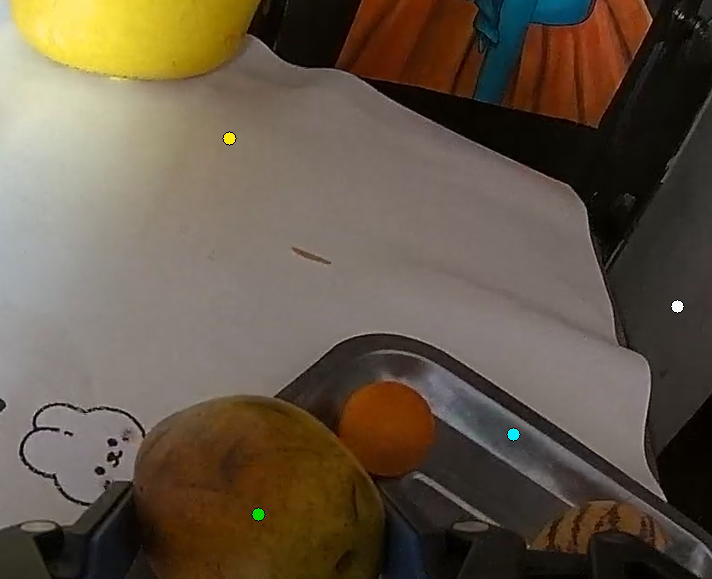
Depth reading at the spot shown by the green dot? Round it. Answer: 11 centimeters
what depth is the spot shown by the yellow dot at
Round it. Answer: 39 centimeters
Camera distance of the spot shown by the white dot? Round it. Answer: 128 centimeters
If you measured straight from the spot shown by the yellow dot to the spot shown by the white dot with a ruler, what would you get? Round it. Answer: 118 centimeters
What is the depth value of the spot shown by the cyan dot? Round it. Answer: 26 centimeters
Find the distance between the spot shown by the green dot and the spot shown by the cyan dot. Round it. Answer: 17 centimeters
